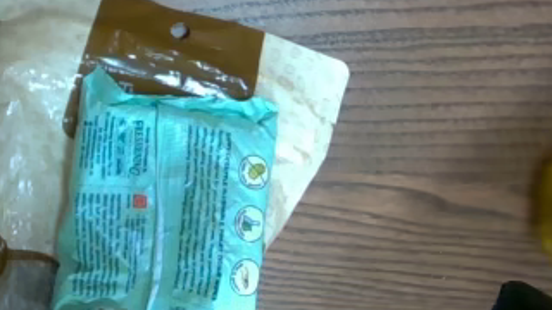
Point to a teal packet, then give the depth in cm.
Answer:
(159, 245), 20.1 cm

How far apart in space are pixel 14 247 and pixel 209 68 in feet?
0.328

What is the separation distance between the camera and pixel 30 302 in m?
0.197

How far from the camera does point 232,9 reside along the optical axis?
233mm

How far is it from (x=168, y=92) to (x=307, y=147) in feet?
0.225

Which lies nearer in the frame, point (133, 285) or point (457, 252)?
point (133, 285)

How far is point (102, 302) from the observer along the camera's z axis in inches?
7.84

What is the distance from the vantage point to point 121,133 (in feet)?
0.638

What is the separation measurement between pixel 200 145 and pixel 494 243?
17.1 centimetres

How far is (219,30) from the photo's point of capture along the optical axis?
0.751 ft

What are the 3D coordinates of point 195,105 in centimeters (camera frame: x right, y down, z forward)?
(-3.1, -1.9, 20.9)

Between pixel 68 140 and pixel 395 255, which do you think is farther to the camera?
pixel 395 255

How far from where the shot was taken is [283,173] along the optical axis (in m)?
0.245

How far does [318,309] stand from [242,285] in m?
0.085

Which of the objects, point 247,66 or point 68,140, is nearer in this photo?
point 68,140

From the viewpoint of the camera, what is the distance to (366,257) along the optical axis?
10.93 inches

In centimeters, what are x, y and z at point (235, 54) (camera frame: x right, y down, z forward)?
(-1.7, -4.2, 22.9)

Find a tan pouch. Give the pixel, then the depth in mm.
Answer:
(176, 57), 218 mm

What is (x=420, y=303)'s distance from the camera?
29.2cm
